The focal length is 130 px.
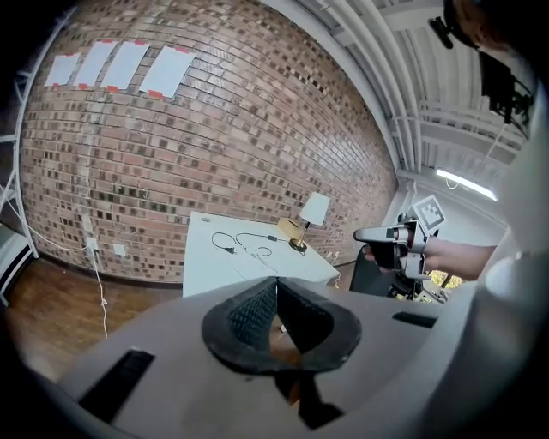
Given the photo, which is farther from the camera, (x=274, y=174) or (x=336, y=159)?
(x=336, y=159)

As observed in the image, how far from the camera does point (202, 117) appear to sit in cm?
53.8

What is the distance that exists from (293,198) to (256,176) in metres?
0.38

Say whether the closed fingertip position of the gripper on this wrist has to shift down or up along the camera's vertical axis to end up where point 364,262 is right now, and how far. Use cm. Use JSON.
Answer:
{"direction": "down", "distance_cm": 19.5}

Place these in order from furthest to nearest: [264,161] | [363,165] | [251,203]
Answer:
[363,165] > [251,203] > [264,161]

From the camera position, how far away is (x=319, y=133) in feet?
3.03

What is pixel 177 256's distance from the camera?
0.78m

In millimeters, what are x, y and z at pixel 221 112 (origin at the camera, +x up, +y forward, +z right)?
(572, 573, -297)

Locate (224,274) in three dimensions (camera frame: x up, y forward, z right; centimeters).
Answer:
(-20.4, 40.9, -17.7)

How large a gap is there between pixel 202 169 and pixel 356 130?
1.51m

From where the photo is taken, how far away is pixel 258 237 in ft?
2.50

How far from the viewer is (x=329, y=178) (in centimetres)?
119.4

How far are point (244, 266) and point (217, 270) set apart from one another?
101 millimetres

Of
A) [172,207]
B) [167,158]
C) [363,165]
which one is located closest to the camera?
[167,158]

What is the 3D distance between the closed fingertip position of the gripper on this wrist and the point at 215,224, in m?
0.69

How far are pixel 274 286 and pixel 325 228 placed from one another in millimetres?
1546

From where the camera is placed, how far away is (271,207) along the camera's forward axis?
1.01 m

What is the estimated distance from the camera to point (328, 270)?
2.283 feet

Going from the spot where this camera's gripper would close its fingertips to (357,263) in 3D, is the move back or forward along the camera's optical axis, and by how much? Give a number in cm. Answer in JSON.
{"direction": "forward", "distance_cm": 47.5}

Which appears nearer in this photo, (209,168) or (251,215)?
(209,168)

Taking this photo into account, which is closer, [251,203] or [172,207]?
[172,207]

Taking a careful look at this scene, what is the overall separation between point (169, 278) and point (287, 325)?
46.78 inches

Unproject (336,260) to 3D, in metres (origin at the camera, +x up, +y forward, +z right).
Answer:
(-0.803, 2.154, 1.106)

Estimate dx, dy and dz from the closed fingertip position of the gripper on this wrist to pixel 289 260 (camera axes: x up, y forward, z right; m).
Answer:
(-0.181, 0.552, 0.066)

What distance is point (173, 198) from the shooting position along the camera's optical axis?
64.1cm

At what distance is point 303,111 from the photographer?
0.78m

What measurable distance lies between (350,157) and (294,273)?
4.366ft
